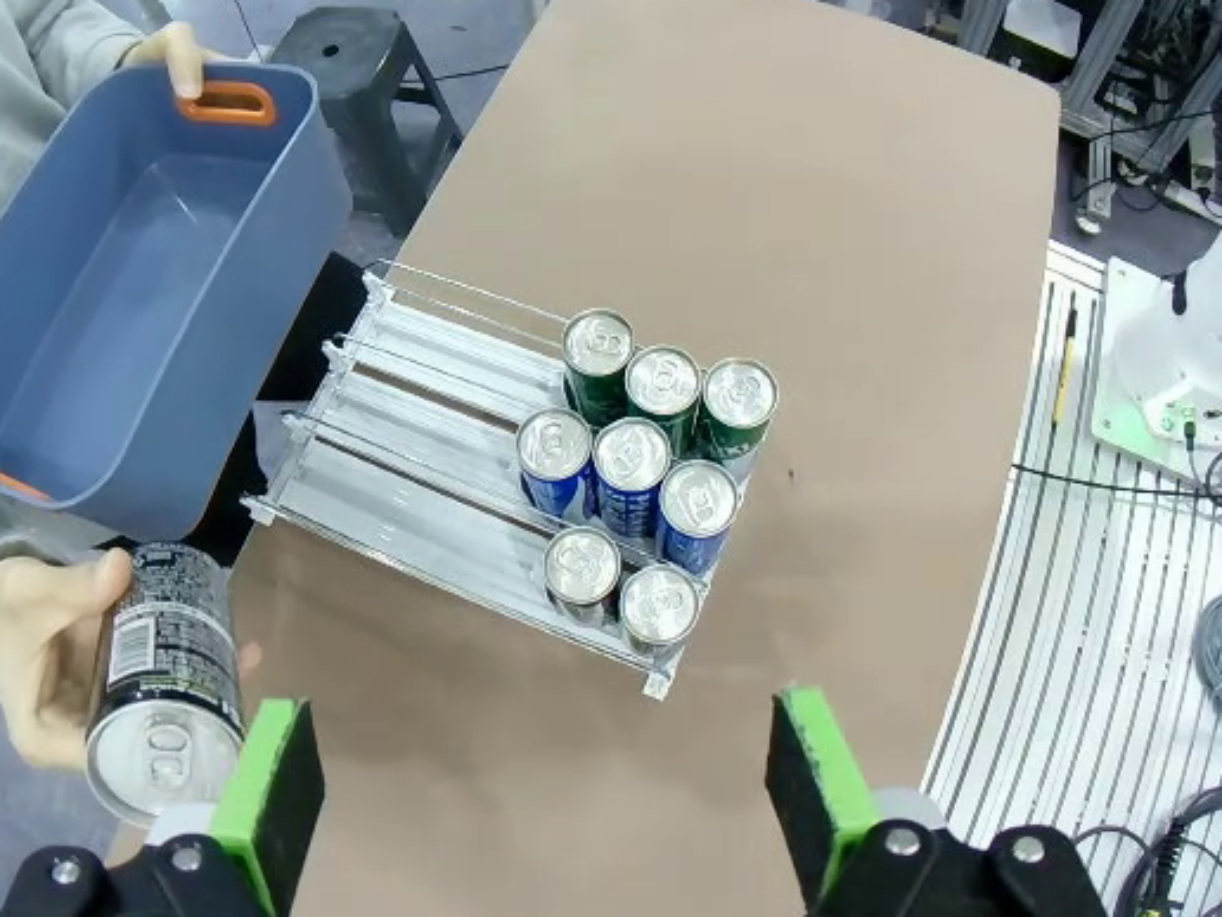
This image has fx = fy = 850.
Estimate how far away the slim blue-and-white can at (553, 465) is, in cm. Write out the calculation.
True size ~ 4.5 cm
Opposite edges: (523, 467), (591, 463)
Apparent size = sqrt((591 - 523)**2 + (467 - 463)**2) = 68 px
Distance = focal length * true size / apparent size = 850 * 4.5 / 68 = 56.2 cm
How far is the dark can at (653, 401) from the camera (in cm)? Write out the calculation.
True size ~ 4.6 cm
Opposite edges: (628, 401), (697, 401)
Apparent size = 697 - 628 = 69 px
Distance = focal length * true size / apparent size = 850 * 4.6 / 69 = 56.7 cm
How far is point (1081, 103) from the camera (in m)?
1.626
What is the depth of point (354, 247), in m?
1.901
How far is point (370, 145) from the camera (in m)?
1.639
